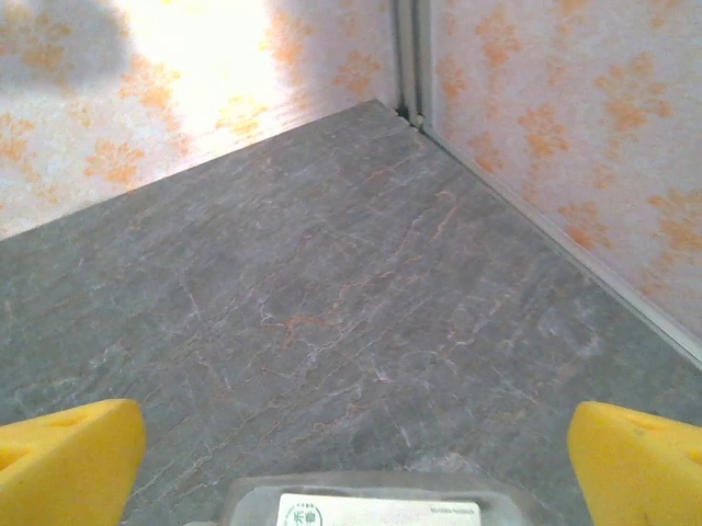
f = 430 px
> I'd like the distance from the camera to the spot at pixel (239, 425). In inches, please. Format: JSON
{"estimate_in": 10.7}
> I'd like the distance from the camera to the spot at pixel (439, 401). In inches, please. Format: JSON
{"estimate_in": 10.4}
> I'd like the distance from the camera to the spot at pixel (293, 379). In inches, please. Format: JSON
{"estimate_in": 11.3}
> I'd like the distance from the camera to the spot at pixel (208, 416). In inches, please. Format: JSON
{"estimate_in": 11.0}
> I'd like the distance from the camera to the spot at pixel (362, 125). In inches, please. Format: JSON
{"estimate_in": 19.2}
